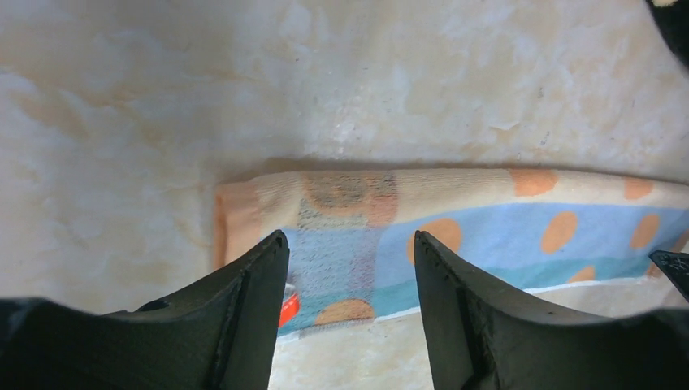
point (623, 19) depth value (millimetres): 240
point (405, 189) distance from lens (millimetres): 222
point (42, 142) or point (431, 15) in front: point (42, 142)
